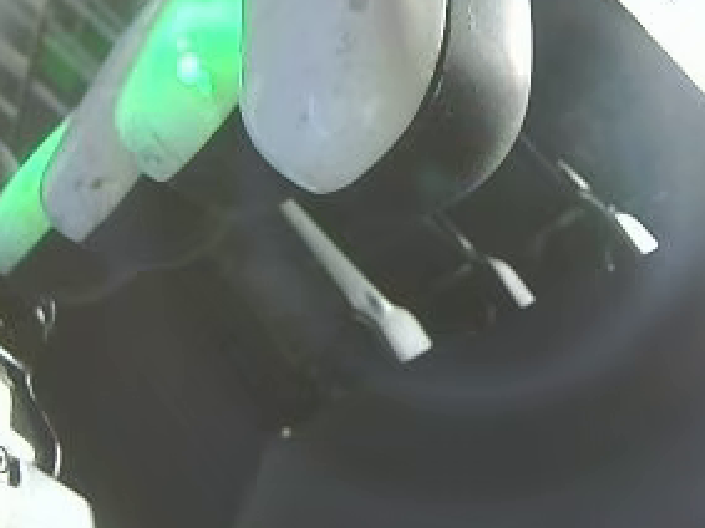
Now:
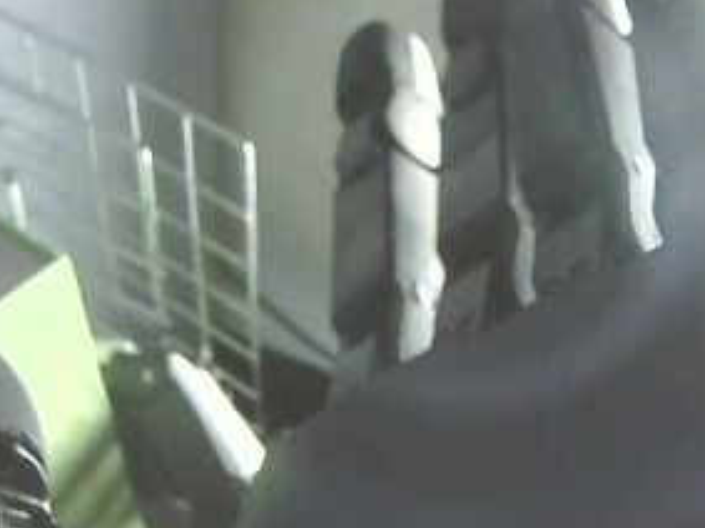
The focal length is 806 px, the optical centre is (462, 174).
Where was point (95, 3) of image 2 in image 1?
out of view
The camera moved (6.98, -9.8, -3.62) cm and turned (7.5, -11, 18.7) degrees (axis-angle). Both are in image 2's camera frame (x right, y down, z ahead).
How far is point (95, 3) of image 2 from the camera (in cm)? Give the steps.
Same point in image 1: out of view, so can't triangulate
Estimated depth ≈ 39.7 cm
